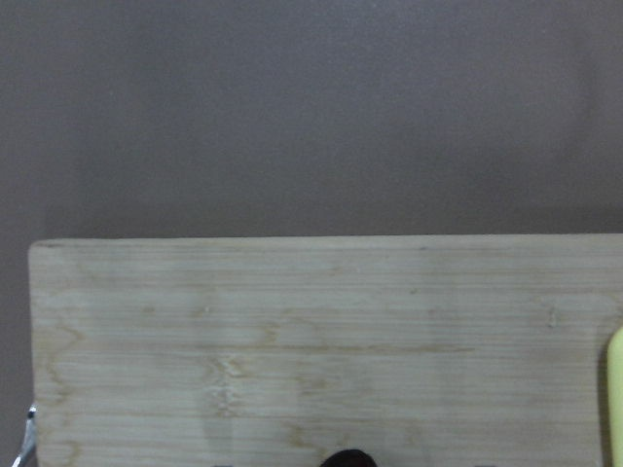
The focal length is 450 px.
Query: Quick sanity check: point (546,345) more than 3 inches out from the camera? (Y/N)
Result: Y
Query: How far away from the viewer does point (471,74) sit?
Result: approx. 6.7 inches
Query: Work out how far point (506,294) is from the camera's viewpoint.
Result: approx. 6.1 inches
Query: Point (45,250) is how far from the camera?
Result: approx. 6.5 inches
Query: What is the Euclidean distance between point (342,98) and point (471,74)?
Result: approx. 2.0 inches
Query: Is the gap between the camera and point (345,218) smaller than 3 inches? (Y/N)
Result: N
